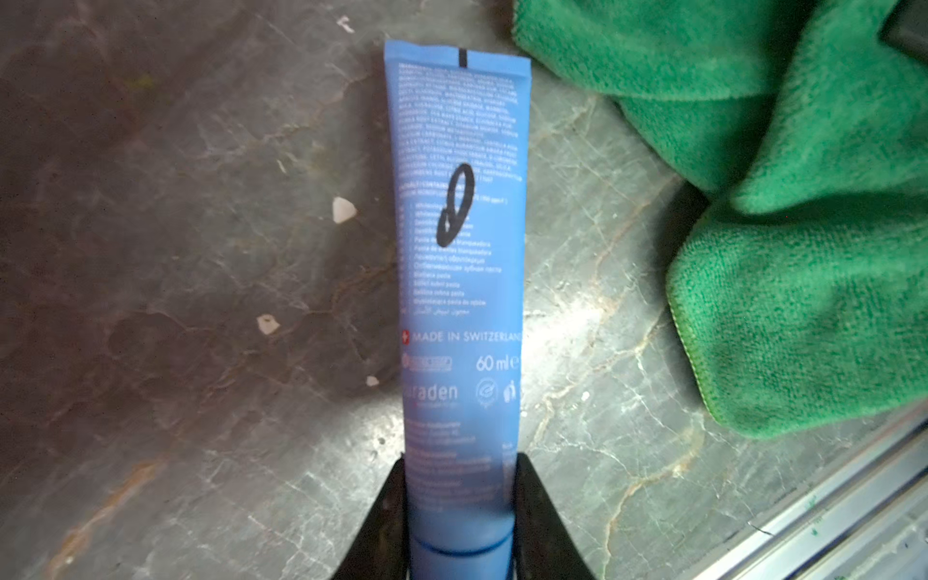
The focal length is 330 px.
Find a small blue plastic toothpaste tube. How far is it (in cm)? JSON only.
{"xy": [456, 91], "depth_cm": 9.5}
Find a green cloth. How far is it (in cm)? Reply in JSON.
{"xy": [765, 91], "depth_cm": 12.0}
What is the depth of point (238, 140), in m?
0.11
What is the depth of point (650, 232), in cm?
14.7
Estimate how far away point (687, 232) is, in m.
0.15
